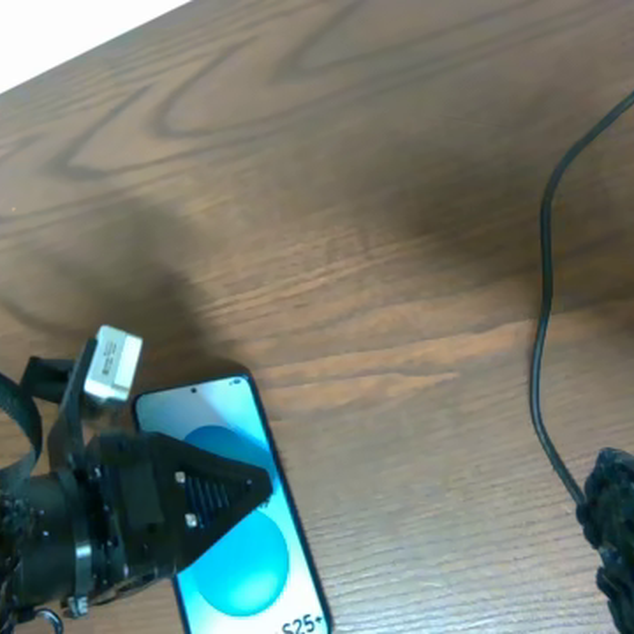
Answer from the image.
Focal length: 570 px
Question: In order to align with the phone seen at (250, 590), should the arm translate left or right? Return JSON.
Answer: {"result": "left"}

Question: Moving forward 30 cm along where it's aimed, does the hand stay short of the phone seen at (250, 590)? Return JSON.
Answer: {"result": false}

